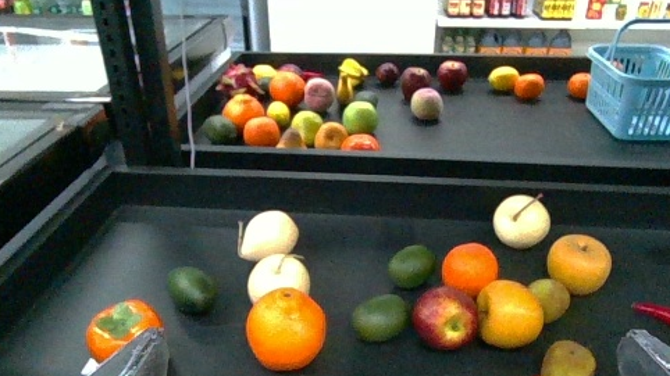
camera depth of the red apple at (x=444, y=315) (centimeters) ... 67.9
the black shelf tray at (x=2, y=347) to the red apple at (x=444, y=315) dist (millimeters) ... 578
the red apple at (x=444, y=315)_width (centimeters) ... 8.1
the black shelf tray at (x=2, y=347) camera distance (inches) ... 28.5
